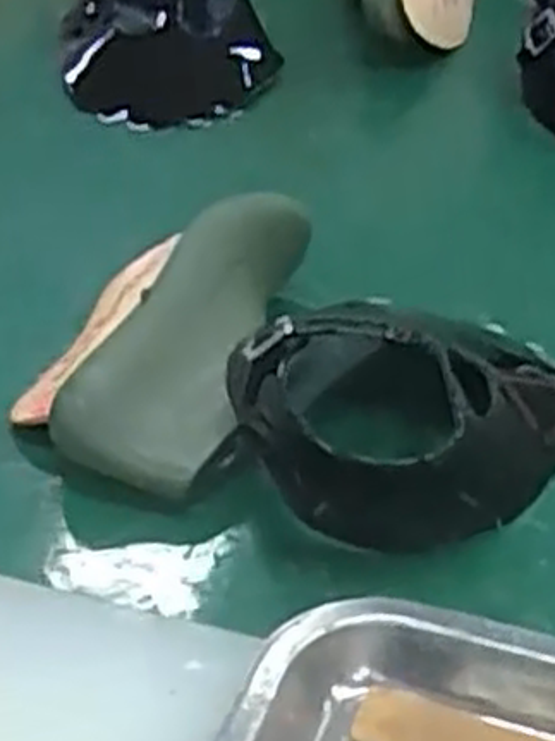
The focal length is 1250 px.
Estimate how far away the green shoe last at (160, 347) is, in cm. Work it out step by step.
Opposite edges: (292, 200), (82, 470)
Physical size ≈ 15.9 cm
Apparent size = √((292 − 82)² + (470 − 200)²) = 342 px
Depth = focal length × physical size ÷ apparent size = 1250 × 15.9 ÷ 342 = 58.1 cm
